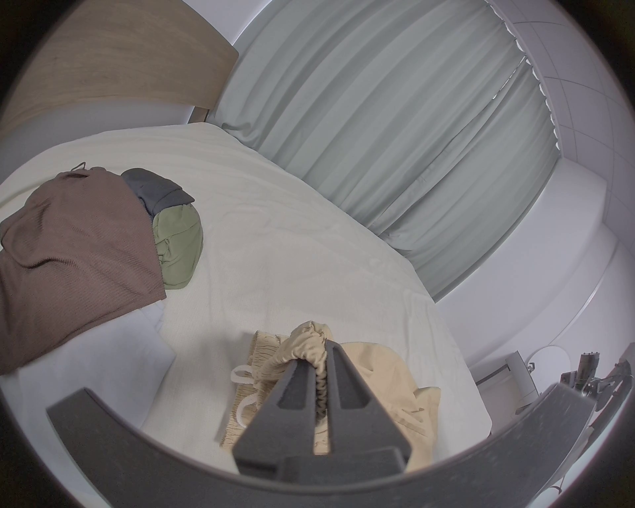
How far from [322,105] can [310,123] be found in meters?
0.140

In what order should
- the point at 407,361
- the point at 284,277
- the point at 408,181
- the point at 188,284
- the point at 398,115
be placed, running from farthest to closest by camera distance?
1. the point at 408,181
2. the point at 398,115
3. the point at 407,361
4. the point at 284,277
5. the point at 188,284

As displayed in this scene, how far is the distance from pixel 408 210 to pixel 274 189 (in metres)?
1.105

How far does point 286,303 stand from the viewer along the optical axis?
0.999ft

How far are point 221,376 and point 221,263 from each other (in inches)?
7.05

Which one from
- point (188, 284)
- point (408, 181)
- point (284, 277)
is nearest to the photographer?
point (188, 284)

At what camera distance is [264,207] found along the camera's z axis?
49.8cm

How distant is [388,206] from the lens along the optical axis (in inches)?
47.48

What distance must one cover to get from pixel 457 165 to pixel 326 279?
1.391m

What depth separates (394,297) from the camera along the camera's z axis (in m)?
0.639

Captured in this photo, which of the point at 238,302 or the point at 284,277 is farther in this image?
the point at 284,277

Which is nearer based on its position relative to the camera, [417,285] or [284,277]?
[284,277]

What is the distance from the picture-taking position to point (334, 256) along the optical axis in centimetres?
56.0

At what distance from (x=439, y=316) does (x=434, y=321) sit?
0.695ft

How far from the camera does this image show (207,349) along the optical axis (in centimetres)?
17.2

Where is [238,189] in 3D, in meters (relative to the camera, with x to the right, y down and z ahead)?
(-0.238, -0.199, 0.476)

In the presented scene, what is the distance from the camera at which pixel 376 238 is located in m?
1.218

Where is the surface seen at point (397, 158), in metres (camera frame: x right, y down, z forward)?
(0.548, -0.656, 1.008)

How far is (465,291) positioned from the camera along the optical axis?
155.7 cm

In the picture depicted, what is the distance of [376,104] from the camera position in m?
0.796

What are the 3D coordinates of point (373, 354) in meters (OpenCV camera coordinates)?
(0.081, 0.143, 0.220)

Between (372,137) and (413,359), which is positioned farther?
(372,137)

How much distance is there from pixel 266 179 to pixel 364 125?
72.5 centimetres
